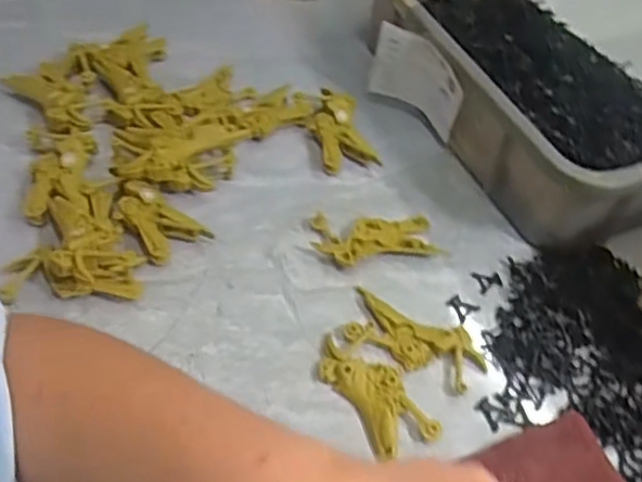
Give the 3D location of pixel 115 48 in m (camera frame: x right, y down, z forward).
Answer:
(-0.202, -0.189, 0.665)

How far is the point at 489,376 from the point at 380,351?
0.08 meters

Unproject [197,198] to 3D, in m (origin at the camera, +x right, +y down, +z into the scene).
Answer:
(-0.103, -0.036, 0.565)

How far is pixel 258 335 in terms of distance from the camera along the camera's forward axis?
48.0cm

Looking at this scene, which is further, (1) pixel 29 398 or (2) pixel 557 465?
(2) pixel 557 465

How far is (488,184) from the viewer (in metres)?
0.58

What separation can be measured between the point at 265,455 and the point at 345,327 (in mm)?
226

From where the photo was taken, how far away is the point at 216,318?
489mm

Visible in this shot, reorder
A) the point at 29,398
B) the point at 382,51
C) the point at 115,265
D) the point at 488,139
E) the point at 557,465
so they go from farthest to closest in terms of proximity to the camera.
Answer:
the point at 382,51 > the point at 488,139 > the point at 115,265 > the point at 557,465 > the point at 29,398

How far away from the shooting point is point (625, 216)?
54.0 cm

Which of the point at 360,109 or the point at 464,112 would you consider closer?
the point at 464,112

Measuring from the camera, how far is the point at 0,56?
0.67m

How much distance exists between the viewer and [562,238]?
53.4 centimetres

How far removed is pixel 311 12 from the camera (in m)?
0.77

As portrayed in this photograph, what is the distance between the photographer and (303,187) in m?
0.59

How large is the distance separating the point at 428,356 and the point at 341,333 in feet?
0.21

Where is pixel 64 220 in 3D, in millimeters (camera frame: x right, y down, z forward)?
(-195, -15, 514)

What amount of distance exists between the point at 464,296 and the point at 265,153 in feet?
0.71

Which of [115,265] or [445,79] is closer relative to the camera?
[115,265]

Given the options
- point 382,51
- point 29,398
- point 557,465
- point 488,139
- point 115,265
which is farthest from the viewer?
point 382,51

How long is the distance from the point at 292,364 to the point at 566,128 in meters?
0.36

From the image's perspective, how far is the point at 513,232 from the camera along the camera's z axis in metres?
0.57

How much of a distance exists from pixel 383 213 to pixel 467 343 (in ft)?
0.44
